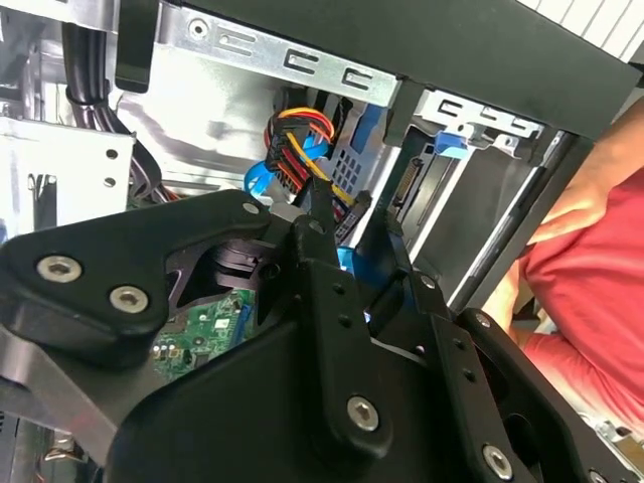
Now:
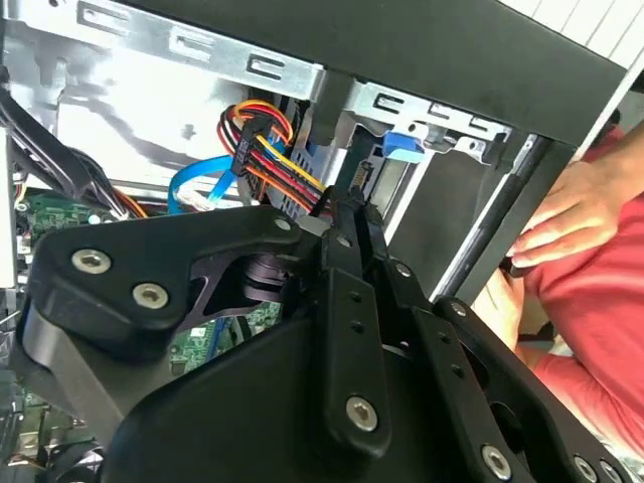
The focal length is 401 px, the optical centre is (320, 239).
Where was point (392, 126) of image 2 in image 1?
[445, 126]
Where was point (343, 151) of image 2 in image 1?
[397, 149]
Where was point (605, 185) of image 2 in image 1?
[596, 169]
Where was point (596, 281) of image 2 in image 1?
[580, 262]
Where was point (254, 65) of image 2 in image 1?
[347, 77]
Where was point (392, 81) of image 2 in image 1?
[457, 88]
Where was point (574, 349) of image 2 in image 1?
[560, 327]
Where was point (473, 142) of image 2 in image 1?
[508, 139]
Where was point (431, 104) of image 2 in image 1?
[483, 107]
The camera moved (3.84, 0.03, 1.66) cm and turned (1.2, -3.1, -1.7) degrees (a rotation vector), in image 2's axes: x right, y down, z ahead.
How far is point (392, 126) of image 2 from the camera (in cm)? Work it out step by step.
Same point in image 1: (445, 126)
Lens distortion: small
Without the rotation = (445, 126) rotated by (-1.2, 3.1, 1.7) degrees = (472, 137)
Disparity in x = 472 − 392 = 80 px
Pixels from centre = 472 − 320 = 152 px
Depth = (focal length × move right − pixels from centre × move ahead) / disparity = (401 × 3.84 − 152 × 1.66) / 80 = (1539.84 − 252.32) / 80 = 1287.52 / 80 = 16.1 cm
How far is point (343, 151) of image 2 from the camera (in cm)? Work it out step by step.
Same point in image 1: (397, 149)
Lens distortion: small
Without the rotation = (397, 149) rotated by (-1.2, 3.1, 1.7) degrees = (422, 159)
Disparity in x = 422 − 343 = 79 px
Pixels from centre = 422 − 320 = 102 px
Depth = (focal length × move right − pixels from centre × move ahead) / disparity = (401 × 3.84 − 102 × 1.66) / 79 = (1539.84 − 169.32) / 79 = 1370.52 / 79 = 17.3 cm
